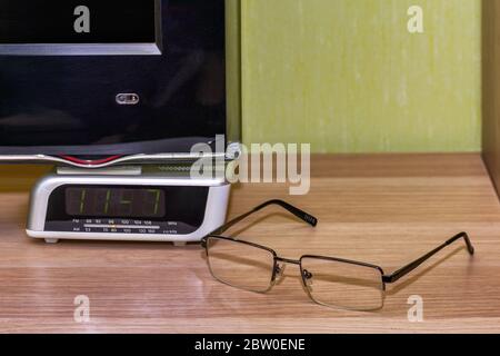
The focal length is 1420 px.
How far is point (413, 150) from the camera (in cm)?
136.3
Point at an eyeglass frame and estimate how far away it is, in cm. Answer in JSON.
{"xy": [299, 261], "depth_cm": 101.5}
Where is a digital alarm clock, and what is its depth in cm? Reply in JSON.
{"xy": [127, 207], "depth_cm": 108.6}
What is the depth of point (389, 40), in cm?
133.3
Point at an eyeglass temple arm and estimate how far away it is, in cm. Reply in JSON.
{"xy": [265, 205], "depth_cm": 118.9}
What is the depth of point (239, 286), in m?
1.013
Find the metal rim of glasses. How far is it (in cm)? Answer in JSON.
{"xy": [302, 273], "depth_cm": 100.3}
